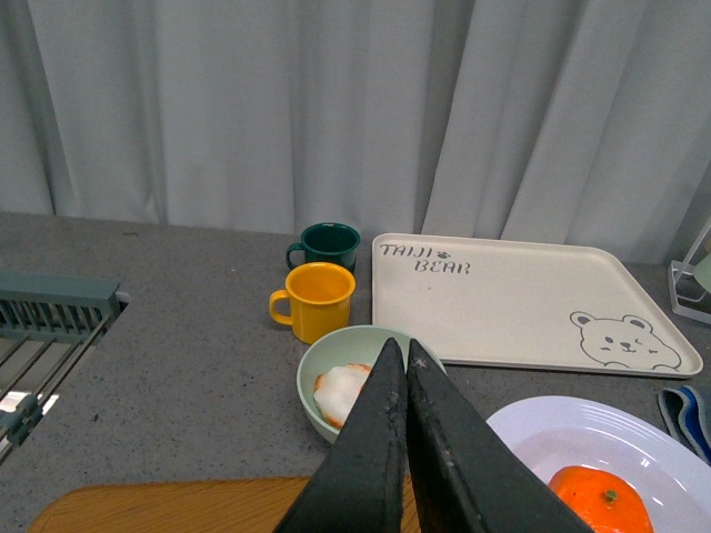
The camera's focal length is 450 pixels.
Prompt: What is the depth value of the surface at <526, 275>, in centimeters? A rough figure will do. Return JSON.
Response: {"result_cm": 65}

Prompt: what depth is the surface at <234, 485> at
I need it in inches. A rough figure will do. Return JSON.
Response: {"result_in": 14}

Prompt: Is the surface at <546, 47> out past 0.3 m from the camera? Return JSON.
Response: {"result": true}

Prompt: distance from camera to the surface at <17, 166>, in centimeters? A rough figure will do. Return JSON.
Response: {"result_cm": 67}

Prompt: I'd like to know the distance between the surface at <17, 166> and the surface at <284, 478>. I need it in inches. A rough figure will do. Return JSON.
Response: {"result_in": 26}

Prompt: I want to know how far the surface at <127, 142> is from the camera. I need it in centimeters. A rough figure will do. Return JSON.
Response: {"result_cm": 65}

